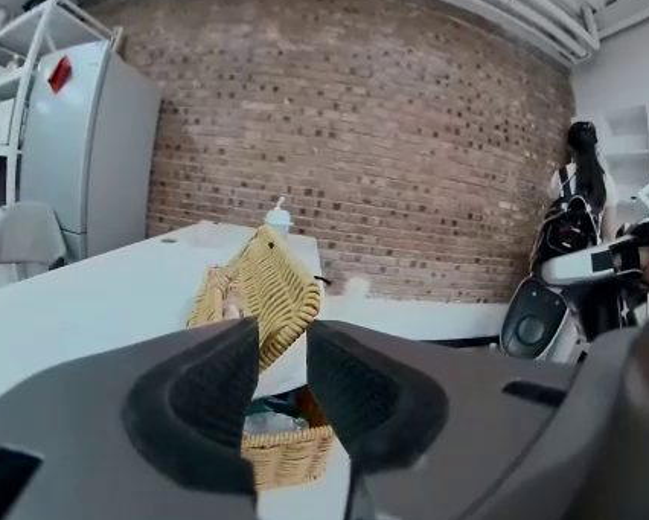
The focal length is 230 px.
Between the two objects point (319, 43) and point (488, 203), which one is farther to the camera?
point (488, 203)

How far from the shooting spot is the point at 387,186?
1.32 metres

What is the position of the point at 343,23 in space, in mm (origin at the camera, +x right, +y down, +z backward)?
(194, -1425, -979)

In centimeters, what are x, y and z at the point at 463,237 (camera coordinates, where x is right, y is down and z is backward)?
(94.2, -12.0, -149.3)

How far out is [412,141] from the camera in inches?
49.62

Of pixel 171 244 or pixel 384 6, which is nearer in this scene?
pixel 171 244

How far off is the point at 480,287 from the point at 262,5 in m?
2.46

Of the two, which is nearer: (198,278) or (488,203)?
(198,278)

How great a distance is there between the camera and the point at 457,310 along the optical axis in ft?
5.44

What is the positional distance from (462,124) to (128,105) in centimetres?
196.0

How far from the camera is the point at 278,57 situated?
1.00 metres

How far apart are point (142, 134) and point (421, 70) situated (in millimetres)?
1737

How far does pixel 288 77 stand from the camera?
105.1cm

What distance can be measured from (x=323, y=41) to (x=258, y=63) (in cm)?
42.9

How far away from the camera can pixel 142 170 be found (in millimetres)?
967

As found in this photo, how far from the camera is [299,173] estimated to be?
1232mm

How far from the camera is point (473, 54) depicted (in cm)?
113.0

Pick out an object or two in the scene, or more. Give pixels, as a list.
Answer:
- box (288, 456)
- lid (271, 287)
